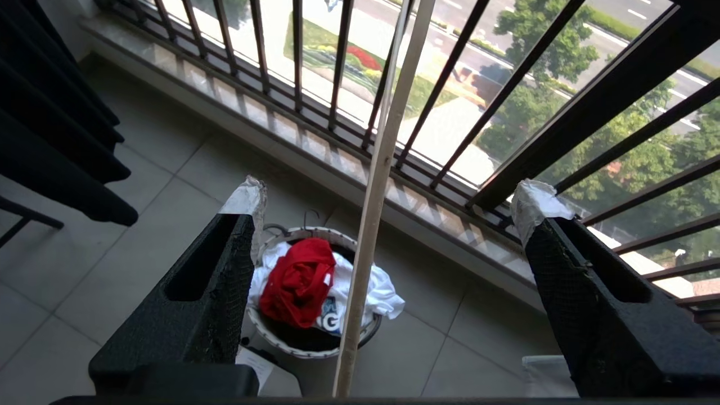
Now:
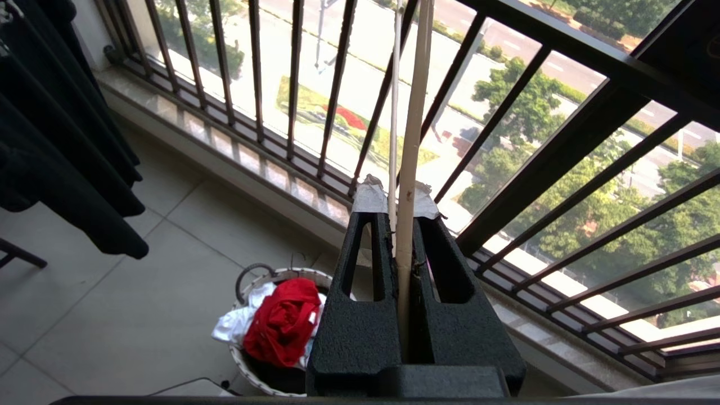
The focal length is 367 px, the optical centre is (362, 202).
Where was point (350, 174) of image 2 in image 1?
[363, 125]
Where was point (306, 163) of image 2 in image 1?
[316, 115]
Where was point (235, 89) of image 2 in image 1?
[235, 33]
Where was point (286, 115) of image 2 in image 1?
[291, 60]
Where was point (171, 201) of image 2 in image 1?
[179, 158]
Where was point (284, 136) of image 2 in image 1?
[291, 84]
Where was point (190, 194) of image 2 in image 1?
[198, 150]
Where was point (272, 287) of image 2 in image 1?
[286, 247]
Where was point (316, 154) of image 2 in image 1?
[326, 103]
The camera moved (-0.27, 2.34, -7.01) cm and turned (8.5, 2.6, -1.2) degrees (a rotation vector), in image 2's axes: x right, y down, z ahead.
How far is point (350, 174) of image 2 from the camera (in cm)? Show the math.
Same point in image 1: (363, 125)
Lens distortion: small
Corrected for the turn = (363, 125) rotated by (-8.5, -2.6, 1.2) degrees = (347, 180)
Parallax in y = 180 − 174 = 6 px, too small to triangulate
Estimated depth ≈ 124.0 cm
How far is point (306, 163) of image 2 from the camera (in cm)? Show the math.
Same point in image 1: (316, 115)
Lens distortion: small
Corrected for the turn = (316, 115) rotated by (-8.5, -2.6, 1.2) degrees = (301, 169)
Parallax in y = 169 − 163 = 6 px, too small to triangulate
Estimated depth ≈ 126.8 cm
